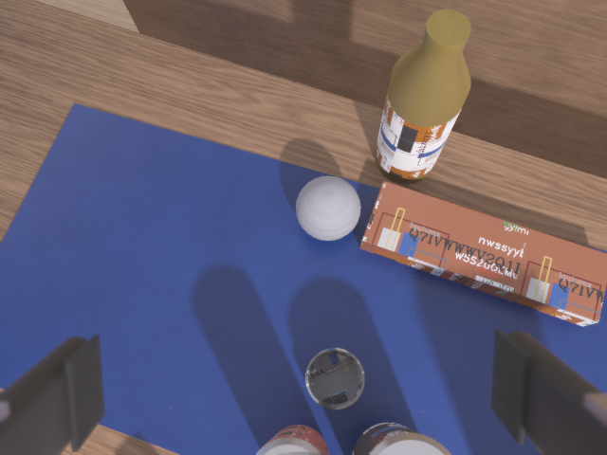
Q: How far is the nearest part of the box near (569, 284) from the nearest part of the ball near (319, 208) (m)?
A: 0.010
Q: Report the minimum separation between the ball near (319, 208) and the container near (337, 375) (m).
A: 0.098
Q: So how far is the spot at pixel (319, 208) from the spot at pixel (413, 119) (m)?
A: 0.111
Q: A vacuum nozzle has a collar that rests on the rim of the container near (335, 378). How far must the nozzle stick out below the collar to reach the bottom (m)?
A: 0.022
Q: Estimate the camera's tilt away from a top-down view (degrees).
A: 18
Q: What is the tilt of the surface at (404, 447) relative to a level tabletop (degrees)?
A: 0
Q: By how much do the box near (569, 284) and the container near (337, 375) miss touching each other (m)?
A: 0.099
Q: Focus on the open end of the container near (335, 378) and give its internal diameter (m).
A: 0.047
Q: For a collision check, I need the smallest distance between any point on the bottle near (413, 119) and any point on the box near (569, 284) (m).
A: 0.016
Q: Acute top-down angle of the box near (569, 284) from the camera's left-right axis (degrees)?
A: 21
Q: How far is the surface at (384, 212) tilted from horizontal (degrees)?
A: 0
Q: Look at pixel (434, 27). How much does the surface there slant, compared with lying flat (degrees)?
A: 0
